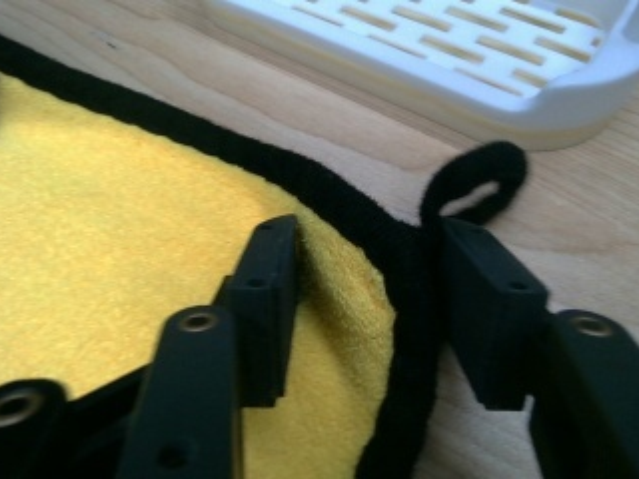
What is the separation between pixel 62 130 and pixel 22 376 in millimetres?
71

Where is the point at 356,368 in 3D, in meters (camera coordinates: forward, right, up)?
(0.085, 0.007, -0.025)

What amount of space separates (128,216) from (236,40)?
94mm

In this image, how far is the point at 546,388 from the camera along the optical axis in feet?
0.21

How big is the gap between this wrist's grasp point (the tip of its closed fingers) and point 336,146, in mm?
44

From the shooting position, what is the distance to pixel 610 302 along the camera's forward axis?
0.10 meters

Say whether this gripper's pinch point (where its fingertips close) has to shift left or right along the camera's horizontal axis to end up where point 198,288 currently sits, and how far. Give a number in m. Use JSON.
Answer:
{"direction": "left", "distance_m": 0.038}

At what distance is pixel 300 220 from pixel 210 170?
2.9cm

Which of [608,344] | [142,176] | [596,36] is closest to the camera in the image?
[608,344]

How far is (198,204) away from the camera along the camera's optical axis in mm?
106

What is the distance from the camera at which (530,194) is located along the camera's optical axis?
0.12 m

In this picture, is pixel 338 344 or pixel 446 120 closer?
pixel 338 344

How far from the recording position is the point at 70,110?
13.2cm

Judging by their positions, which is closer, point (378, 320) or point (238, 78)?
point (378, 320)

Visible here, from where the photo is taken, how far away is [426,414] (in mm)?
81

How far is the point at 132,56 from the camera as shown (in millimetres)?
166

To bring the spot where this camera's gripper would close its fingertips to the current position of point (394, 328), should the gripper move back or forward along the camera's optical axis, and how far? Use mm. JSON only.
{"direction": "back", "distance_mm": 26}

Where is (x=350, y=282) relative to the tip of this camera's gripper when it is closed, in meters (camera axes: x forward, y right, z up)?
(-0.020, -0.005, -0.003)

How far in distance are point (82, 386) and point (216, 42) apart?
0.13m

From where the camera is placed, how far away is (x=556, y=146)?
5.03 inches

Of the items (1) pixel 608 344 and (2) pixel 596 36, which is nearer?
(1) pixel 608 344

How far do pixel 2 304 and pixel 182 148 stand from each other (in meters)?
0.06

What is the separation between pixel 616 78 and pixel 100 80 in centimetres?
14.3

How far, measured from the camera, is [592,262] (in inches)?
4.37

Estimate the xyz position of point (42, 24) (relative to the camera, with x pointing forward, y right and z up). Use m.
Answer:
(0.181, -0.114, 0.089)

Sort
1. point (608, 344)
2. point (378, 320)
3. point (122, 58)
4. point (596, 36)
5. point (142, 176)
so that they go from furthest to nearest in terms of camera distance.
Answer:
point (122, 58) → point (596, 36) → point (142, 176) → point (378, 320) → point (608, 344)

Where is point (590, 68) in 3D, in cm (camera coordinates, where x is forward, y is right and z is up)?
(11.0, 7.0, 4.4)
